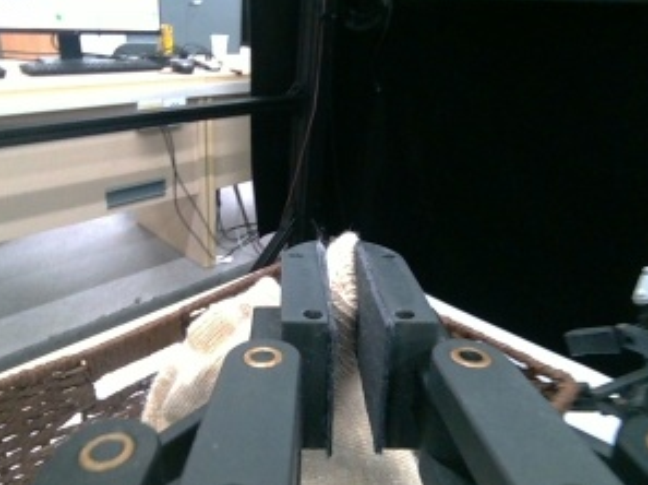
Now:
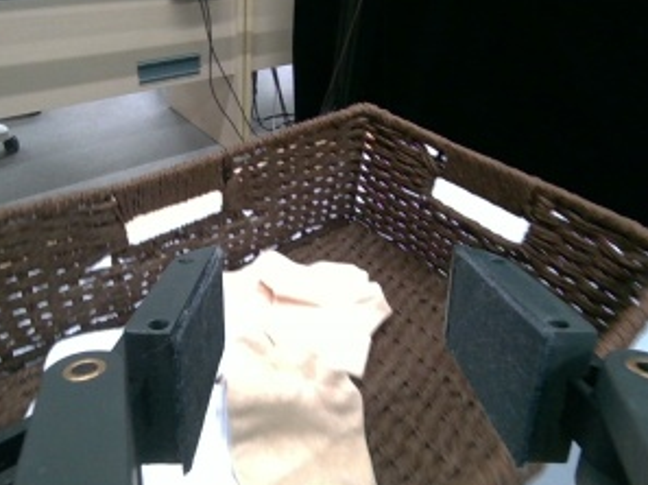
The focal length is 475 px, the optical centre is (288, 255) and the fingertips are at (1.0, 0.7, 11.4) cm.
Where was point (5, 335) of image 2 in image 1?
out of view
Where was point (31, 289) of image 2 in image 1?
[5, 454]
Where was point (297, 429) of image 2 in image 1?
out of view
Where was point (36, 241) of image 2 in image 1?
[12, 409]
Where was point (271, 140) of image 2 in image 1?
[223, 293]
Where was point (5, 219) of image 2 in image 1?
out of view
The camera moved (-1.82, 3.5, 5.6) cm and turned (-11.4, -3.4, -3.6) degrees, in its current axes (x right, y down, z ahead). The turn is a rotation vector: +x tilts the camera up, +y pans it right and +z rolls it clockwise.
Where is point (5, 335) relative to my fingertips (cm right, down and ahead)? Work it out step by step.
Same point in image 1: out of view, so can't triangulate
Estimated depth ≈ 30.0 cm
Right of the camera ≈ -18.1 cm
Down from the camera ≈ 5.1 cm
Offset = (right, down, depth) - fingertips = (-18.1, 5.1, 30.0) - (1.0, 0.7, 11.4) = (-19.1, 4.4, 18.6) cm
Would the fingertips close on that exact spot? no
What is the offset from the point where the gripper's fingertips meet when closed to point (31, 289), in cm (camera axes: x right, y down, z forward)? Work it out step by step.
Same point in image 1: (5, 454)
Lens distortion: small
With the camera's turn undone = (5, 454) rotated by (11.4, 3.4, 3.6) degrees = (48, 330)
Shift in y = 330 - 289 = 41 px
Pixels from centre = 330 - 255 = 75 px
Depth = (focal length * move down - pixels from centre * move ahead) / shift = (475 * 3.5 - 75 * 5.6) / 41 = (1662.5 - 420) / 41 = 1242.5 / 41 = 30.3 cm
Right of the camera ≈ -16.6 cm
Down from the camera ≈ 2.1 cm
Offset = (right, down, depth) - fingertips = (-16.6, 2.1, 30.3) - (1.0, 0.7, 11.4) = (-17.6, 1.4, 18.9) cm
Would the fingertips close on that exact spot? no
